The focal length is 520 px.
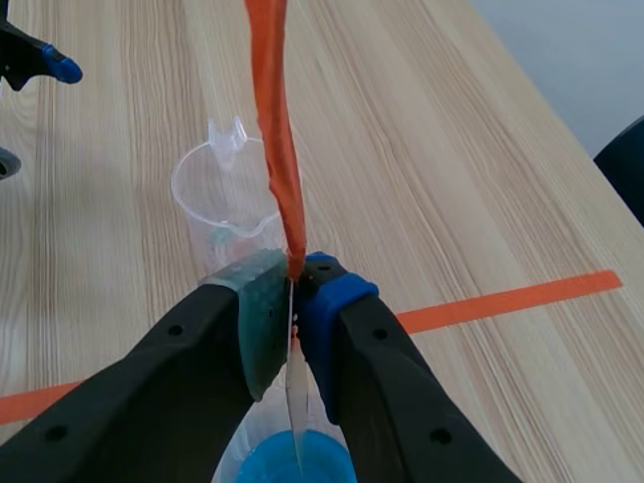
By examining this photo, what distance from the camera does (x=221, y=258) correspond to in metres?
0.437

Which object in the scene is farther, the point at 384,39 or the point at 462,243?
the point at 384,39

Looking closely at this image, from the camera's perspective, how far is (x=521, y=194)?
52.4 centimetres

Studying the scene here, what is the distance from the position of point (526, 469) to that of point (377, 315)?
0.333 m

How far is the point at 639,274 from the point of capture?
46.9 centimetres

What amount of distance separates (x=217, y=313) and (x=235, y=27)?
2.120ft

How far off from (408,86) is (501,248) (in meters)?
0.247

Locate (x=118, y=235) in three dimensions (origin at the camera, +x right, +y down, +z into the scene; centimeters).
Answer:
(-18.0, -0.5, 47.0)

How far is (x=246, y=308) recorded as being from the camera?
0.103 metres

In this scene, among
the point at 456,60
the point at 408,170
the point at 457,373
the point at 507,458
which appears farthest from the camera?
the point at 456,60

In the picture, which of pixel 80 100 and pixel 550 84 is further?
pixel 550 84

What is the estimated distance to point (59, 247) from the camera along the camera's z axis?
0.459m

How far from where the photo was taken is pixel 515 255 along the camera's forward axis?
475mm

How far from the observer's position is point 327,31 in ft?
2.236

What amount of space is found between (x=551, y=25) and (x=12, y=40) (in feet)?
3.094

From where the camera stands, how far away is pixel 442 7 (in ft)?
2.410

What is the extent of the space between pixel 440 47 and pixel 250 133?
293 millimetres

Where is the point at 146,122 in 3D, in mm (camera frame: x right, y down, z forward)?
(-183, -124, 556)

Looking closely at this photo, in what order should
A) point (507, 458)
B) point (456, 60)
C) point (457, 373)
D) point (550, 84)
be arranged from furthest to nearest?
point (550, 84)
point (456, 60)
point (457, 373)
point (507, 458)

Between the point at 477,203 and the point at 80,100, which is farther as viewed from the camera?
the point at 80,100

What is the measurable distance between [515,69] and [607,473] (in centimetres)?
49.0

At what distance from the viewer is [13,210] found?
1.564ft

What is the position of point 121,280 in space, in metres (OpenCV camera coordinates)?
(-0.168, 0.033, 0.441)
